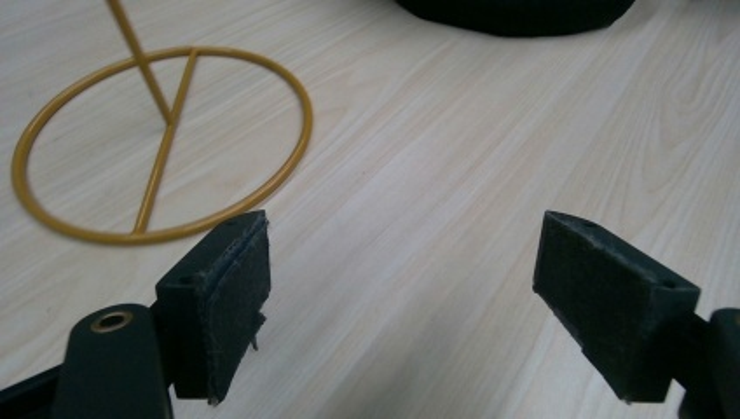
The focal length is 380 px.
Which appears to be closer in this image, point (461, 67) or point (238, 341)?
point (238, 341)

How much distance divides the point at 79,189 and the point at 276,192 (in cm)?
10.3

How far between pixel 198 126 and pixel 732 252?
11.46 inches

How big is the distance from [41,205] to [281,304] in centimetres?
13.9

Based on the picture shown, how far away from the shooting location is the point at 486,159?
215mm

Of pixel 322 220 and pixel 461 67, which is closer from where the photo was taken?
pixel 322 220

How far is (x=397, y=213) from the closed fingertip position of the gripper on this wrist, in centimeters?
7.9

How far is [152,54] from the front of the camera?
26.3 cm

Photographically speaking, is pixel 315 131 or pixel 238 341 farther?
pixel 315 131

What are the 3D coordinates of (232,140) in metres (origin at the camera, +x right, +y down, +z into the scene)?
(-0.080, -0.040, 0.220)

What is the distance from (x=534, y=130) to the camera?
0.23 metres

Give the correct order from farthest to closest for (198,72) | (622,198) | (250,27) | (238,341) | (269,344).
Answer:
(250,27), (198,72), (622,198), (269,344), (238,341)

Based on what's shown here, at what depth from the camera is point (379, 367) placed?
0.15 meters

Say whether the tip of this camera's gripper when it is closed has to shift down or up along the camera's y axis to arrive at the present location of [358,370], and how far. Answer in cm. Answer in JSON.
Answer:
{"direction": "down", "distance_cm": 5.6}

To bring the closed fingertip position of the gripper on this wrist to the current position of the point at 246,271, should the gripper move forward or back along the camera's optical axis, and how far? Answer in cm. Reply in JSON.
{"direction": "back", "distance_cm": 3.1}

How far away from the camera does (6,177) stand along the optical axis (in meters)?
0.20

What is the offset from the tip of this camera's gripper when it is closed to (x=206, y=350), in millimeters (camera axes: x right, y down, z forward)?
(-39, 17, -47)

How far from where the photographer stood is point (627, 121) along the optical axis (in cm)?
23.8

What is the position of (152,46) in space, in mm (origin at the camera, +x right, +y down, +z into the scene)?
(-158, -119, 273)

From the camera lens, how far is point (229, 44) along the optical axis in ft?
0.91

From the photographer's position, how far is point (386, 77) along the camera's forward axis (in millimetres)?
258

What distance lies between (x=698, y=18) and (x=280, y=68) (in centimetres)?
34.7

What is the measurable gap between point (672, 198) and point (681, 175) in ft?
0.07

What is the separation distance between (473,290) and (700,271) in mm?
110

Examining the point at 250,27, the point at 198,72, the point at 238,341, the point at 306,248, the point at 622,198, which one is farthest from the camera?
the point at 250,27

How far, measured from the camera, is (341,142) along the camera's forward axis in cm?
22.1

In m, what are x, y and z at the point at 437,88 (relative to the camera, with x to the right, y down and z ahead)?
(0.045, -0.081, 0.252)
